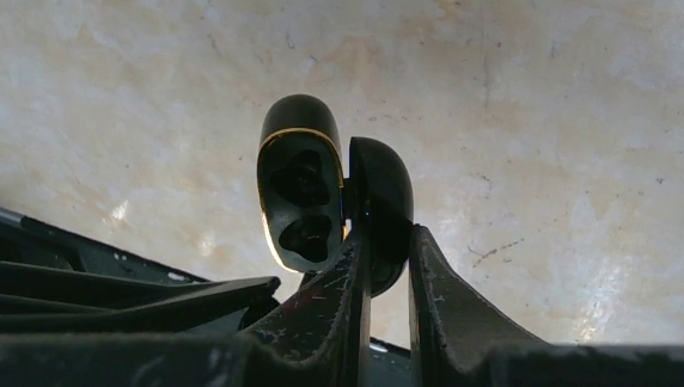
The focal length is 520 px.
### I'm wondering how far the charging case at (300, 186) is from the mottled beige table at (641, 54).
12.3 cm.

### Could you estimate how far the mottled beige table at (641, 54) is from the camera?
16.2 cm.

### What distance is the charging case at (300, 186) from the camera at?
14.2 cm.

